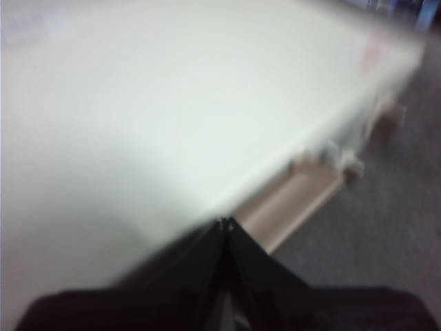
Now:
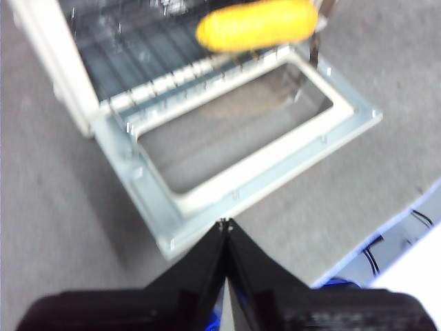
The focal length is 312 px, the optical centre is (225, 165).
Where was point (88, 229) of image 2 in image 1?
out of view
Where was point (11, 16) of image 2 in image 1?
out of view
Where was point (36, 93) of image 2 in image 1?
out of view
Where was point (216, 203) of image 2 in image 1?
out of view
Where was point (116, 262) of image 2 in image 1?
out of view
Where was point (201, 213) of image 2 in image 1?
out of view
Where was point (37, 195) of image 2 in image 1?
out of view
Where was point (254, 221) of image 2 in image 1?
out of view
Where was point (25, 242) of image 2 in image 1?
out of view
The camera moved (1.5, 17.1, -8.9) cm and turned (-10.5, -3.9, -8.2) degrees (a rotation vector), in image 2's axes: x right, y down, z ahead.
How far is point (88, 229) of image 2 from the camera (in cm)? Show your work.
Same point in image 1: out of view, so can't triangulate
Depth by eye ≈ 32.1 cm
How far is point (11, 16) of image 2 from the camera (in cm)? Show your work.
Same point in image 1: out of view, so can't triangulate
Depth by eye ≈ 44.3 cm
